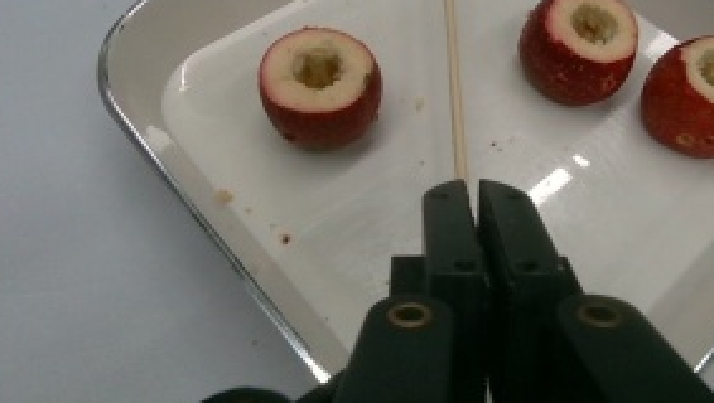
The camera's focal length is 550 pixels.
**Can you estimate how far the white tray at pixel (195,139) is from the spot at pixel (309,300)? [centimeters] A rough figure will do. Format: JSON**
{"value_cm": 5}

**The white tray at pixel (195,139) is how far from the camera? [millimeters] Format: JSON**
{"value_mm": 143}

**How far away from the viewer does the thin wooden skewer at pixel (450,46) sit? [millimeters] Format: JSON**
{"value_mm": 155}

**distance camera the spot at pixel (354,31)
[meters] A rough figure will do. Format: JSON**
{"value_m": 0.16}

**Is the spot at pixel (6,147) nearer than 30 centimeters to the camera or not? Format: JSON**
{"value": true}

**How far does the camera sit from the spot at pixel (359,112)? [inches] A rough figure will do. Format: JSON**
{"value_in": 5}

